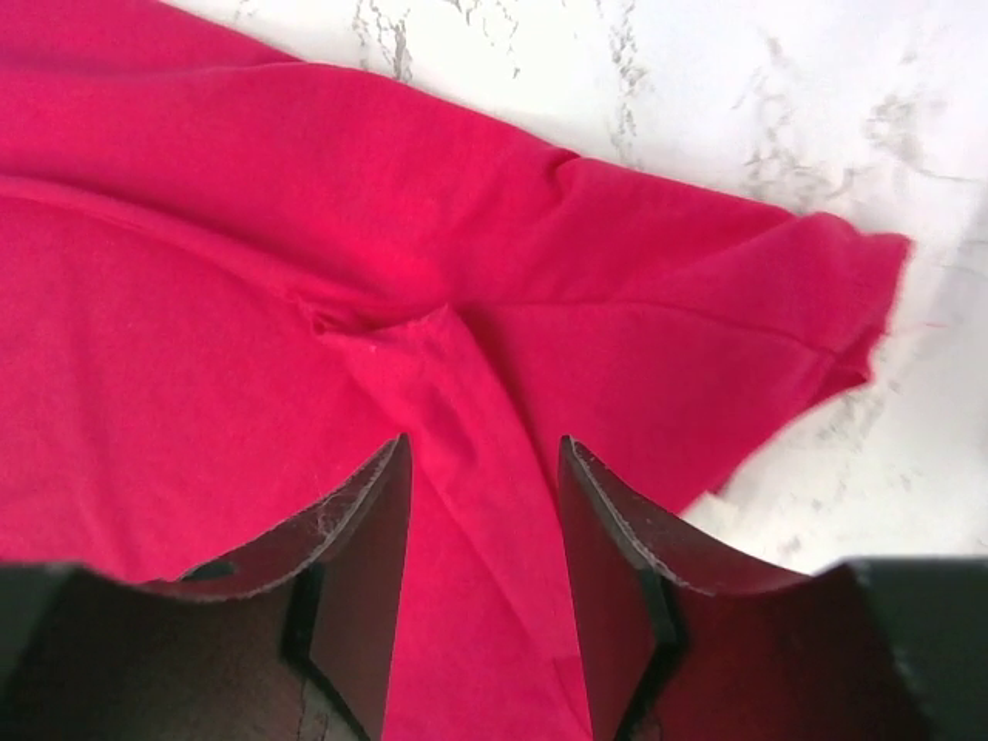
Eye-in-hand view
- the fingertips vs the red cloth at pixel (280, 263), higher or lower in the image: Lower.
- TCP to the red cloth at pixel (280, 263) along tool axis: 12.9 centimeters.
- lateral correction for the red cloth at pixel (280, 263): Left 9.1 centimeters.
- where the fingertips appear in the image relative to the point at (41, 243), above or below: Below.
